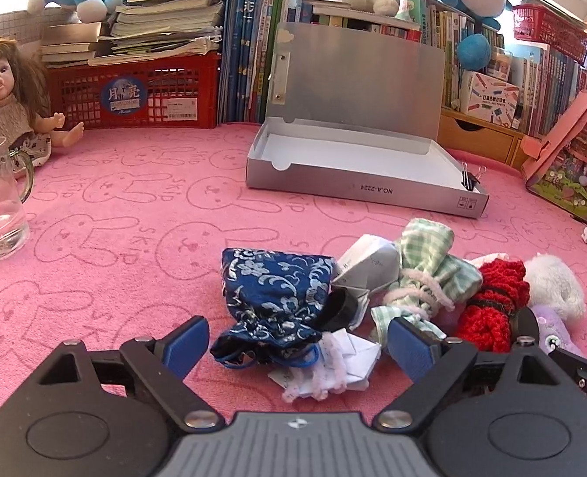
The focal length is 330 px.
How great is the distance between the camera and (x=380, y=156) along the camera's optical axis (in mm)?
505

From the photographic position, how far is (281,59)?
1.679 ft

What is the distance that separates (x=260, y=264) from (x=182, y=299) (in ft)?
0.21

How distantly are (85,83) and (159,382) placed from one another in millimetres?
669

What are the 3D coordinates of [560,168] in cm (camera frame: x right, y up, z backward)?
(50.8, 13.7, -46.1)

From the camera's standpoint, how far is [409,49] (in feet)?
1.64

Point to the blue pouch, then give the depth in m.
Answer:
(275, 296), 0.189 m

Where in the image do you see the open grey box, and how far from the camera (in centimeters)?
(366,175), 34.9 centimeters

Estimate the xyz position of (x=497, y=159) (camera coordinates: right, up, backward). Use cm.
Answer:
(43.7, 17.2, -59.2)

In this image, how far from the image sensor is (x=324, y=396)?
157mm

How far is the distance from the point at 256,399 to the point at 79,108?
658 mm

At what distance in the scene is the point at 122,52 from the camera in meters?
0.46

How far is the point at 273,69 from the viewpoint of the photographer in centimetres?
51.7

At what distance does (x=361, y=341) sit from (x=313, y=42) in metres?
0.52

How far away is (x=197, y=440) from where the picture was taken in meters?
0.05

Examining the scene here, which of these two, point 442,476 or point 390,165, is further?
point 390,165

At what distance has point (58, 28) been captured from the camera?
0.42 meters

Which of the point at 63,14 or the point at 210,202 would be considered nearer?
the point at 210,202

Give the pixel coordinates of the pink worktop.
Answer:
(123, 242)
